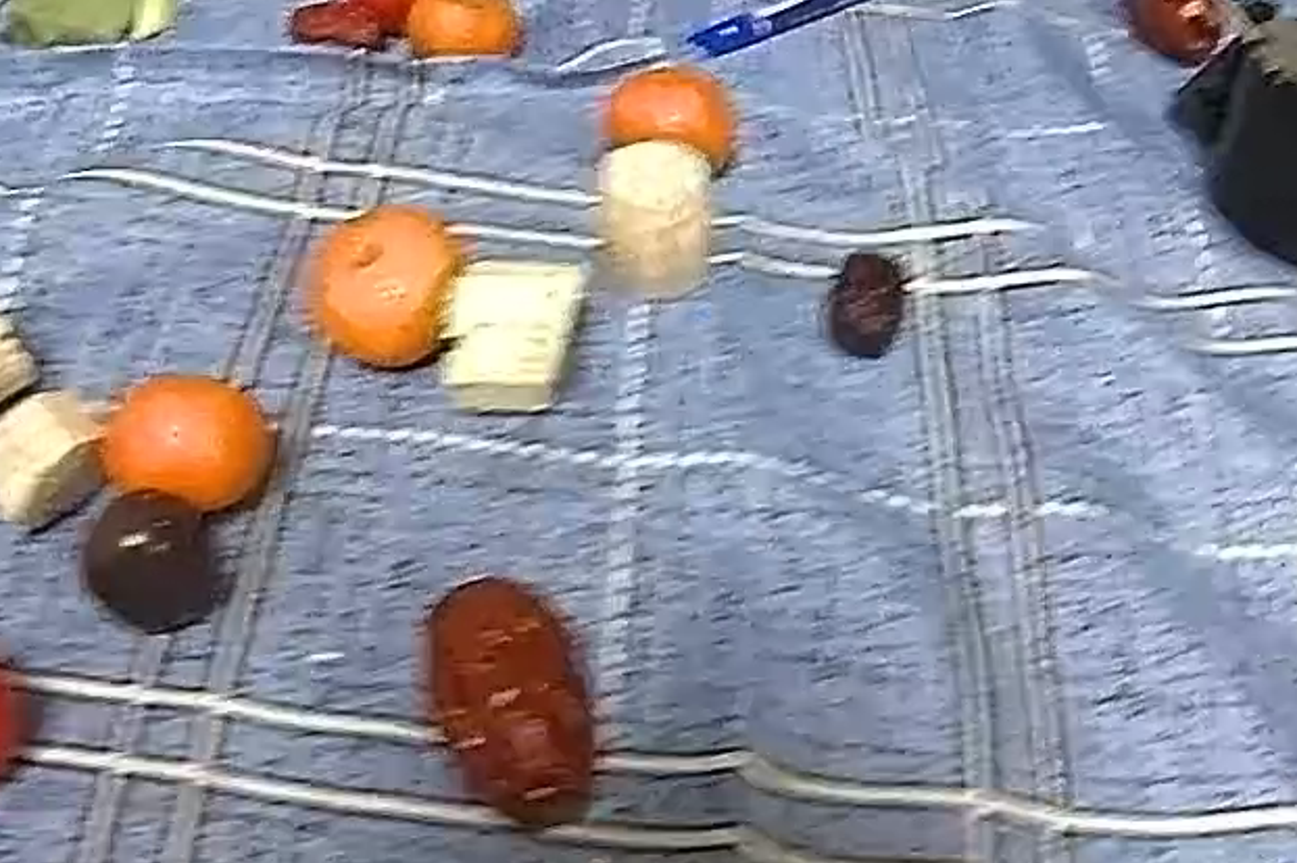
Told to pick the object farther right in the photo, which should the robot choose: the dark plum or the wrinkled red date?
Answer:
the wrinkled red date
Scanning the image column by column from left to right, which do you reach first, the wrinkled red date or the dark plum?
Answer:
the dark plum
